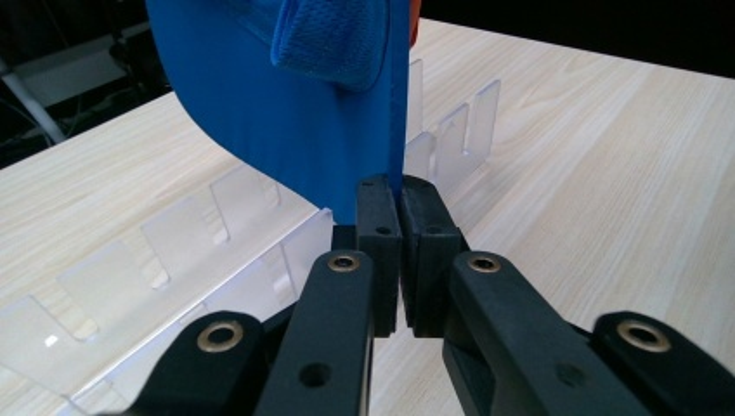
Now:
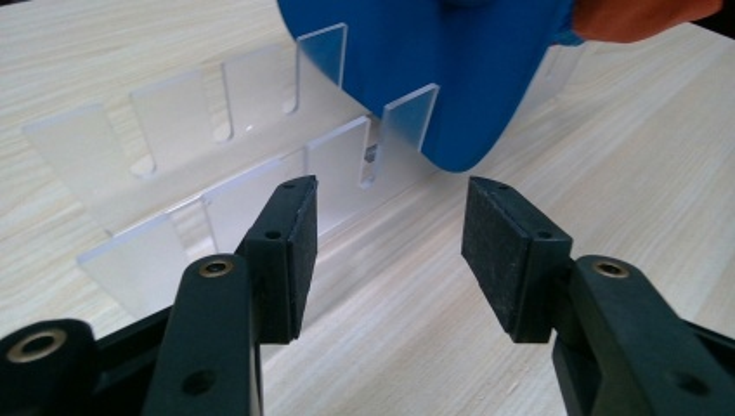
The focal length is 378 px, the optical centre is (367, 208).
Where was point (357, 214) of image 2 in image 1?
hidden
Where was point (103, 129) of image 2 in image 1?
[41, 312]
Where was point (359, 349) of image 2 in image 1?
out of view
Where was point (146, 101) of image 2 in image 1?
[78, 278]
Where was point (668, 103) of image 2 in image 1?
[596, 144]
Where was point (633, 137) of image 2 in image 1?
[564, 188]
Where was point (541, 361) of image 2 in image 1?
out of view
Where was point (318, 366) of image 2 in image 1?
out of view
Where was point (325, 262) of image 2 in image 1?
hidden
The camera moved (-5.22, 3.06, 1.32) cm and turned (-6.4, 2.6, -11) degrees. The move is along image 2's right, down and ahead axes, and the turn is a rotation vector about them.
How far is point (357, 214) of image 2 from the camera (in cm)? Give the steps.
Same point in image 1: hidden, so can't triangulate
Depth: about 20.4 cm
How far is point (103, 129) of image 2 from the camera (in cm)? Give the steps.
Same point in image 1: (41, 312)
Lens distortion: small
Corrected for the turn = (41, 312) rotated by (6.4, -2.6, 11) degrees = (5, 205)
Shift in x = 5 - 103 = -98 px
Pixels from centre = 5 - 367 = -362 px
Depth = (focal length * move right - pixels from centre * move ahead) / shift = (378 * (-5.22) - (-362) * 1.32) / (-98) = (-1973.16 - (-477.84)) / (-98) = -1495.32 / (-98) = 15.3 cm
